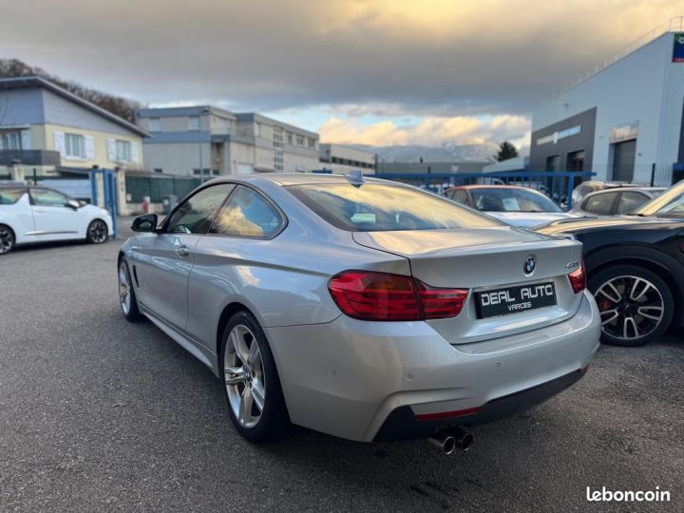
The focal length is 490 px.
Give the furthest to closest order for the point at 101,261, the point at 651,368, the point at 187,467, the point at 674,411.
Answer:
the point at 101,261, the point at 651,368, the point at 674,411, the point at 187,467

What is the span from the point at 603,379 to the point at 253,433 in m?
2.73

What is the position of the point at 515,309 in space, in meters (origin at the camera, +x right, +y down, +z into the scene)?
(0.86, 0.26, 2.43)

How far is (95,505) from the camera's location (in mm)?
2318

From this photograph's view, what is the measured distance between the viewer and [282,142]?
2667 inches

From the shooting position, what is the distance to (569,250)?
2.73 meters

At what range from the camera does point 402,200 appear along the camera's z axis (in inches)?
131

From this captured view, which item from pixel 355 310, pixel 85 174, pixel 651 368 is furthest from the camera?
pixel 85 174

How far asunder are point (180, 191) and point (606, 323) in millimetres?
29668

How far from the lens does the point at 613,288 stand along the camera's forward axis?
448 centimetres

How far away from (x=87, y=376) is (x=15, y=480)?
1404 millimetres

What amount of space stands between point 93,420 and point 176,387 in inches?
25.1

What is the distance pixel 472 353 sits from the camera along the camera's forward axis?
7.19 feet

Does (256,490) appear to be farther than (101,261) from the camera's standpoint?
No

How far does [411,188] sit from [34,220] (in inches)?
434

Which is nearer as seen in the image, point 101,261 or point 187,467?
point 187,467

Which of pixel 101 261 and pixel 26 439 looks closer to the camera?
pixel 26 439

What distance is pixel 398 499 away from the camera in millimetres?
2385

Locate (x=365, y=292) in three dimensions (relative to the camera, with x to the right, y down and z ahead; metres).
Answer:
(0.10, 0.16, 2.16)

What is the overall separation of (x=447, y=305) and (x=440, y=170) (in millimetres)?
77705

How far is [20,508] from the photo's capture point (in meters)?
2.28

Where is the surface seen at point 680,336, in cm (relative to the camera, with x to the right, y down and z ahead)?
(333, 79, 483)

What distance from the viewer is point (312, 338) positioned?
229cm
